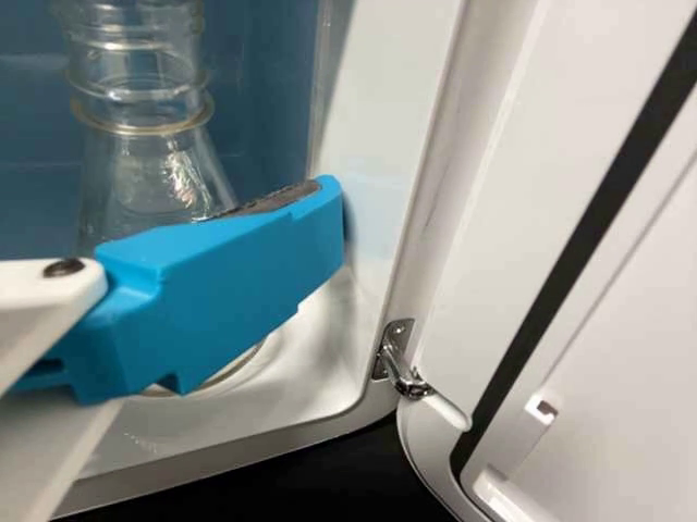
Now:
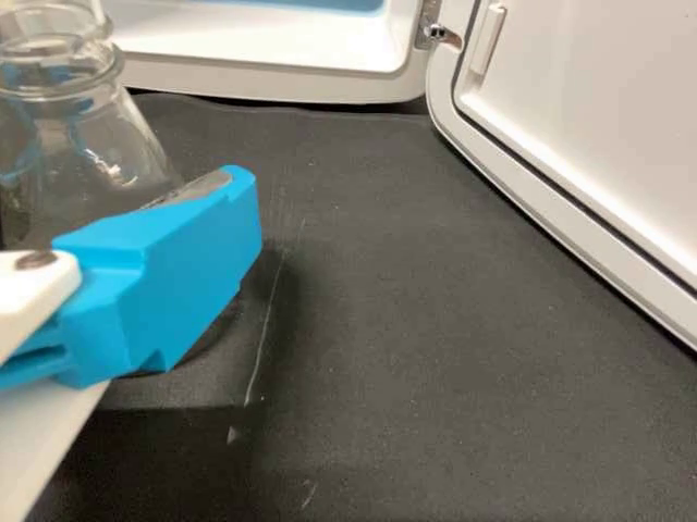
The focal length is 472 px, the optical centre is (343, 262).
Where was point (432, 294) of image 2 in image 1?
out of view
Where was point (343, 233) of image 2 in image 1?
out of view
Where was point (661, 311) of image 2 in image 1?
out of view
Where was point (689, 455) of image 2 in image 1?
out of view
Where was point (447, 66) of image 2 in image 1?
[441, 435]
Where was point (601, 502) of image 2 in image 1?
out of view
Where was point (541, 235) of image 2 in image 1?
out of view
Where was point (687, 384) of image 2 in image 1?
out of view
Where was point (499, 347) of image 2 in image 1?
out of view
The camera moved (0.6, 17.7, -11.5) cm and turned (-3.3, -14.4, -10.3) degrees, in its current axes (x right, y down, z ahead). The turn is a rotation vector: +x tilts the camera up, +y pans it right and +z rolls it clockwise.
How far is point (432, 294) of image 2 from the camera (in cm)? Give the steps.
Match in image 1: out of view, so can't triangulate
Depth by eye: about 21.5 cm
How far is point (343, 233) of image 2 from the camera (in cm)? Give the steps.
Match in image 1: out of view, so can't triangulate
Depth by eye: about 23.7 cm
